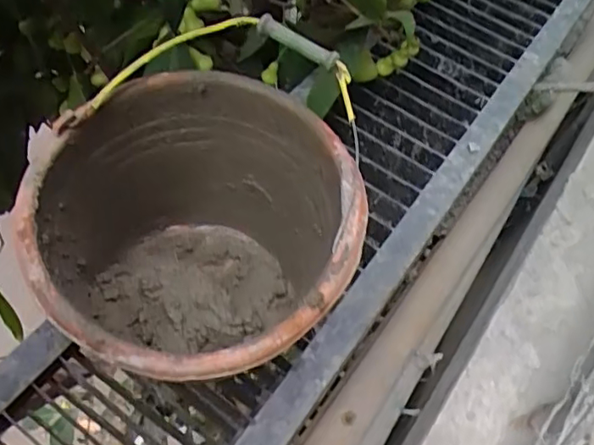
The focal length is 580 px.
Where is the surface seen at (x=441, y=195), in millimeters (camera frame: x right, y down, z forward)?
(181, -35, 741)

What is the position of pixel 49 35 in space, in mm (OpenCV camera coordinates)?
(-325, -247, 756)

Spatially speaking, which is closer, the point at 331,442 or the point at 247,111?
the point at 247,111

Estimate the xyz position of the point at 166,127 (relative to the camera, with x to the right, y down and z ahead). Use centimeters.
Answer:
(-12.7, -9.2, 56.2)

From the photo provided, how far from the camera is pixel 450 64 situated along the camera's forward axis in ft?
3.080

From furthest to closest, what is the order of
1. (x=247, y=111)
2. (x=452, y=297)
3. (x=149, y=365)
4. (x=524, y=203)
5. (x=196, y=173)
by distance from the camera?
(x=524, y=203), (x=452, y=297), (x=196, y=173), (x=247, y=111), (x=149, y=365)

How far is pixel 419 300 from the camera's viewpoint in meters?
0.988

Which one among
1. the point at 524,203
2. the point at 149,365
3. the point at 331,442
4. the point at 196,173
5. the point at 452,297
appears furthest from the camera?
the point at 524,203

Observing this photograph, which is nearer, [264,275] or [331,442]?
[264,275]

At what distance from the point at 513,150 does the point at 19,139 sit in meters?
0.908

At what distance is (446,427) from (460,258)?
15.24 inches

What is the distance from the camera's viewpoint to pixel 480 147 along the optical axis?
0.800 m

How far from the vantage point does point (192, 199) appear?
63.4 centimetres

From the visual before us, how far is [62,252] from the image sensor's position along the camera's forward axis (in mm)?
475

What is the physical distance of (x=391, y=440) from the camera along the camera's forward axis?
94.9 centimetres

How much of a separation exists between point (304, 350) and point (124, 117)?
0.292 meters

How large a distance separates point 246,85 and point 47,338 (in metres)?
0.317

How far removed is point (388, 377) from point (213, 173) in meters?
0.458

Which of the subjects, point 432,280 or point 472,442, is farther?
point 432,280

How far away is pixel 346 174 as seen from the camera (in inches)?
19.72

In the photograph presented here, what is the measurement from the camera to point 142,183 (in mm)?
601

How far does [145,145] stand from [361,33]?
348 millimetres

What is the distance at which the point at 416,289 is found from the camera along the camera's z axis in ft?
3.283
